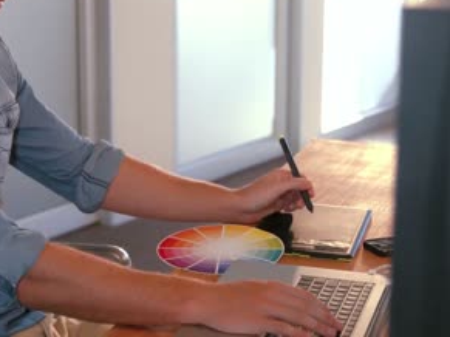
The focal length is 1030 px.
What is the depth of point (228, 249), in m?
1.483
